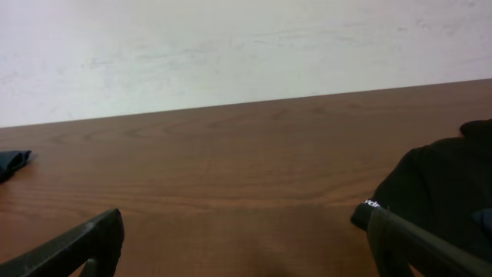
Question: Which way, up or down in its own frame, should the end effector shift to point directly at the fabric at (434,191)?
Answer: Move down.

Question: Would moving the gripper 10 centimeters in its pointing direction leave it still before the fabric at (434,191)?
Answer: yes

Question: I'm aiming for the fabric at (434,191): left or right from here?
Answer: Confirmed: right.

